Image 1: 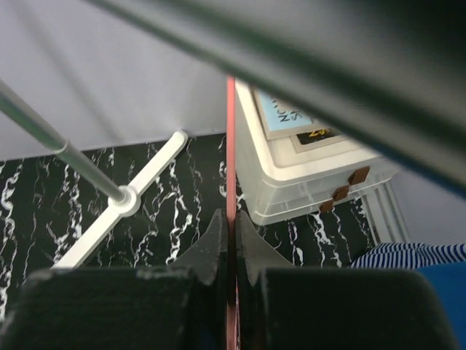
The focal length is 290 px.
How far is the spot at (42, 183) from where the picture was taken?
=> 0.594 m.
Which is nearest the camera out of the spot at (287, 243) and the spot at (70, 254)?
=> The spot at (70, 254).
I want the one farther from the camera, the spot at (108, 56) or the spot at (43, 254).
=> The spot at (43, 254).
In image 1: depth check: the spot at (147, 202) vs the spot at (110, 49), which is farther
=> The spot at (147, 202).
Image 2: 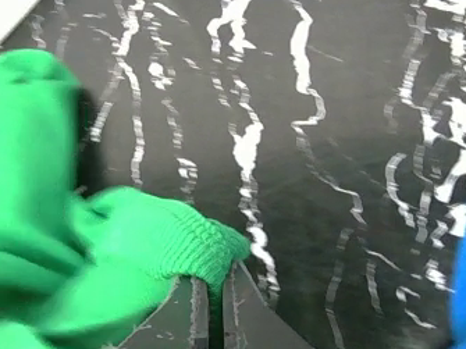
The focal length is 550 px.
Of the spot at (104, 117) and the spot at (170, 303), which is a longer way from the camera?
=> The spot at (104, 117).
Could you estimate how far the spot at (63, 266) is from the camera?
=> 0.278 m.
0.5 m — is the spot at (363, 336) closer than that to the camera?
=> Yes.
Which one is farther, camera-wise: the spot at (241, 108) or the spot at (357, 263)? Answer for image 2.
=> The spot at (241, 108).
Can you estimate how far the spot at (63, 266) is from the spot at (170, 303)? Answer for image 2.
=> 0.189 m.
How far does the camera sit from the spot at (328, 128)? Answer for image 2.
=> 0.314 m.
